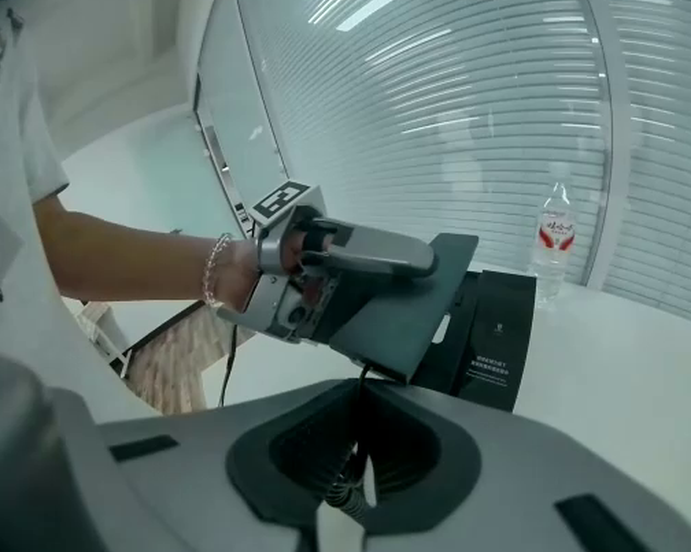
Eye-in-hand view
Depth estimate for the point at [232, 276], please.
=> Its depth is about 19.3 cm.
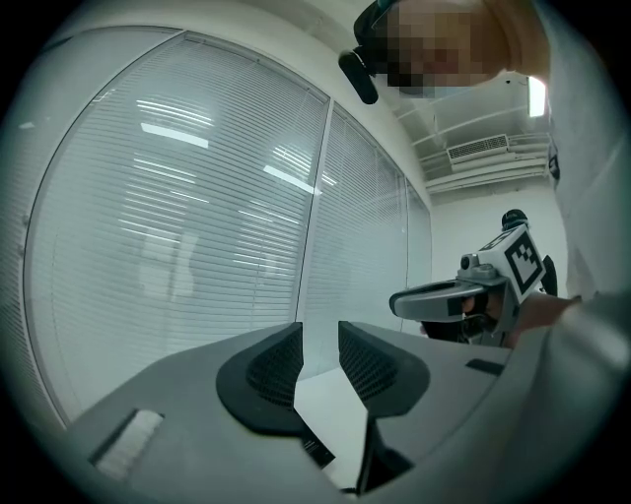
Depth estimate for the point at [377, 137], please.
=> Its depth is about 103.6 cm.
